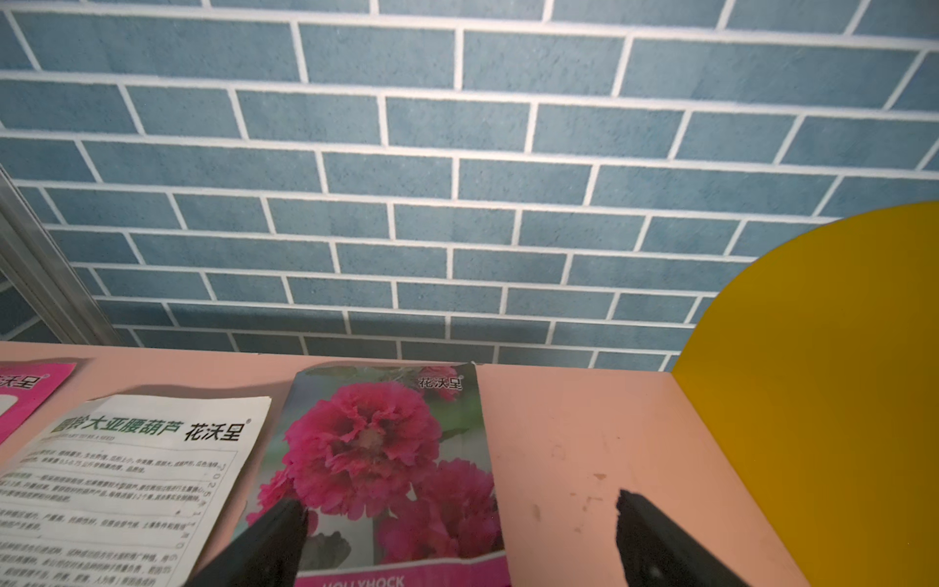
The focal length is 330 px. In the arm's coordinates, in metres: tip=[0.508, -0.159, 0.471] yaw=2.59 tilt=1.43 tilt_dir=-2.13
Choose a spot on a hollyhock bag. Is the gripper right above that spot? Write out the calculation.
Hollyhock bag: pixel (376, 449)
Where the gripper would land: (449, 581)
Error right in the picture ≈ -0.039 m
Error up in the picture ≈ 0.052 m
Picture right, in the arm's axes = (cos(yaw), sin(yaw)) = (cos(2.59), sin(2.59)) = (-0.852, 0.524)
Picture up, in the arm's axes = (-sin(yaw), cos(yaw)) = (-0.524, -0.852)
Move = error right × picture right + error up × picture up = -0.039 × (-0.852, 0.524) + 0.052 × (-0.524, -0.852) = (0.006, -0.065) m
Goal = tip + move = (0.508, -0.159) + (0.006, -0.065) = (0.514, -0.224) m
Distance to move = √(0.006² + (-0.065)²) = 0.065 m
Lined up (within 0.02 m)? 0.065 ≥ 0.02, so no
